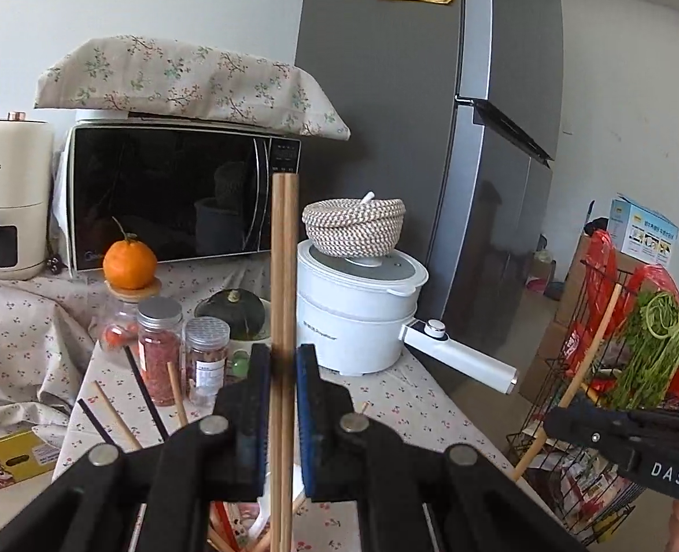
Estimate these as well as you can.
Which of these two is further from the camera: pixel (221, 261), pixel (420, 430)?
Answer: pixel (221, 261)
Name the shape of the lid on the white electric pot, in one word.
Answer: Round
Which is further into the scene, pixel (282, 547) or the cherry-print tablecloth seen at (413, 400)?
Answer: cherry-print tablecloth seen at (413, 400)
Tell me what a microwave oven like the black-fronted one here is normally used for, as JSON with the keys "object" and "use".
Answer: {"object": "microwave oven", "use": "heating food"}
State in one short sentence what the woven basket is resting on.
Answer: The woven basket is on the lid of the white electric pot.
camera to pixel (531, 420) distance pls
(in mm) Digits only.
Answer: 601
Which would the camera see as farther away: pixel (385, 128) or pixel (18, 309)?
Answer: pixel (385, 128)
